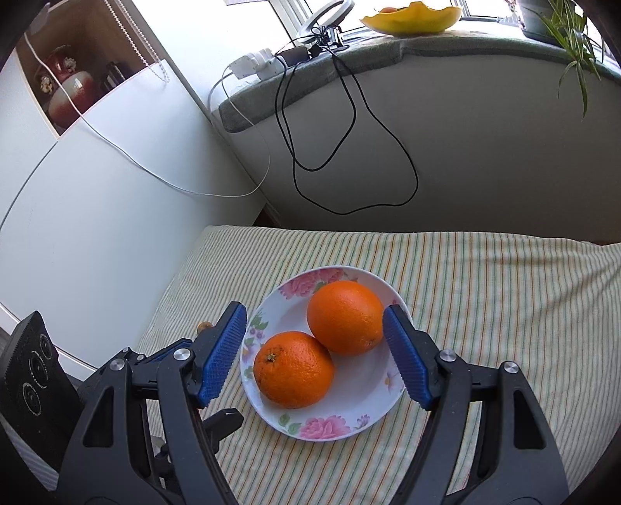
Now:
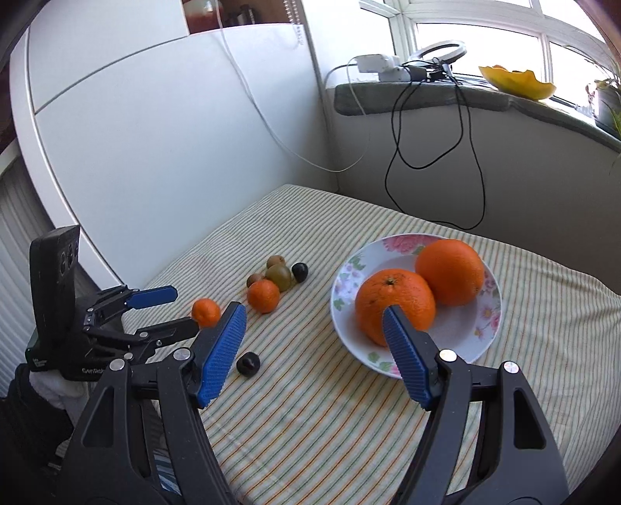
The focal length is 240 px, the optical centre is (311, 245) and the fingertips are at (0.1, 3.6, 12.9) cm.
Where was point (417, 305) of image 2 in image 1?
[298, 381]
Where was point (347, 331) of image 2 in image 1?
[258, 399]
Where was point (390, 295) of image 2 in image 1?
[271, 374]
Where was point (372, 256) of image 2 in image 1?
[272, 310]
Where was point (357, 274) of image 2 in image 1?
[262, 334]
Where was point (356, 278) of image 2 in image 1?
[260, 341]
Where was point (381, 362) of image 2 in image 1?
[291, 424]
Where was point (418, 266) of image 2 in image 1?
[309, 320]
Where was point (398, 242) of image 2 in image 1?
[295, 286]
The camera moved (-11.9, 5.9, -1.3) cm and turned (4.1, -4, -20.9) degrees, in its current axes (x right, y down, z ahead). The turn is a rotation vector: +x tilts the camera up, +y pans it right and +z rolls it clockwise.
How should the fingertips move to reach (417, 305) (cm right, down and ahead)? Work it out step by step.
Match in image 1: (298, 381)
Lens distortion: too large to triangulate
Estimated depth ≈ 16.3 cm
Right of the camera ≈ 7.9 cm
Down from the camera ≈ 4.5 cm
Offset = (right, down, depth) - fingertips = (7.9, 4.5, 16.3) - (0.1, 3.6, 12.9) = (7.8, 0.9, 3.4) cm
Between the fingers? no
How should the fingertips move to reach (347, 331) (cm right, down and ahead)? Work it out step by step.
Match in image 1: (258, 399)
Lens distortion: too large to triangulate
Estimated depth ≈ 19.8 cm
Right of the camera ≈ 3.1 cm
Down from the camera ≈ 7.5 cm
Offset = (right, down, depth) - fingertips = (3.1, 7.5, 19.8) - (0.1, 3.6, 12.9) = (3.0, 3.9, 6.9) cm
Between the fingers? no
